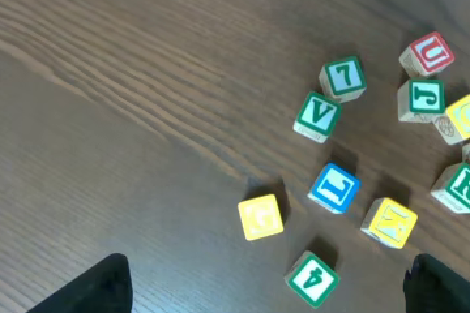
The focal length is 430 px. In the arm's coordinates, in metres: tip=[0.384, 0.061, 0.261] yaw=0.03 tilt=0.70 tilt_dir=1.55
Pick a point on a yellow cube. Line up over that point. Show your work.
Yellow cube: pixel (260, 219)
Where the gripper would land: (249, 246)
Offset right in the picture ≈ 0.008 m
Offset up in the picture ≈ 0.022 m
Picture right, in the arm's axes = (cos(yaw), sin(yaw)) = (cos(0.03), sin(0.03)) = (1.000, 0.030)
Picture up, in the arm's axes = (-sin(yaw), cos(yaw)) = (-0.030, 1.000)
Move = offset right × picture right + offset up × picture up = 0.008 × (1.000, 0.030) + 0.022 × (-0.030, 1.000) = (0.007, 0.022) m
Goal = tip + move = (0.384, 0.061) + (0.007, 0.022) = (0.391, 0.083) m
Distance to move = √(0.007² + 0.022²) = 0.023 m
Already lined up (within 0.02 m)? 0.023 ≥ 0.02, so no
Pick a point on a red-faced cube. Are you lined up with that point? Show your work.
Red-faced cube: pixel (426, 58)
Where the gripper would land: (249, 246)
Offset right in the picture ≈ 0.148 m
Offset up in the picture ≈ 0.158 m
Picture right, in the arm's axes = (cos(yaw), sin(yaw)) = (cos(0.03), sin(0.03)) = (1.000, 0.030)
Picture up, in the arm's axes = (-sin(yaw), cos(yaw)) = (-0.030, 1.000)
Move = offset right × picture right + offset up × picture up = 0.148 × (1.000, 0.030) + 0.158 × (-0.030, 1.000) = (0.143, 0.162) m
Goal = tip + move = (0.384, 0.061) + (0.143, 0.162) = (0.527, 0.223) m
Distance to move = √(0.143² + 0.162²) = 0.216 m
Lined up (within 0.02 m)? 0.216 ≥ 0.02, so no
